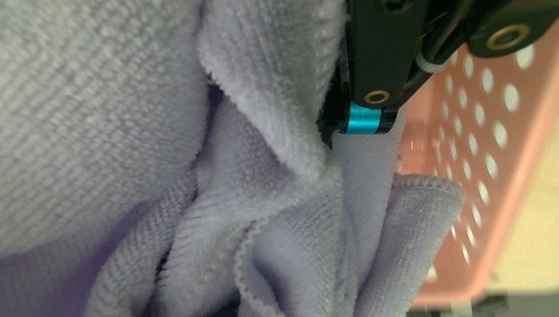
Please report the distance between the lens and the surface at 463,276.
Approx. 15.1 cm.
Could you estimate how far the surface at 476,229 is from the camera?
Approx. 13.8 cm.
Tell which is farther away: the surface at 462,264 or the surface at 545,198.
The surface at 545,198.
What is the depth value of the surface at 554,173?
Approx. 21.3 cm.
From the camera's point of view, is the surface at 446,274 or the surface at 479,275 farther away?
The surface at 446,274.
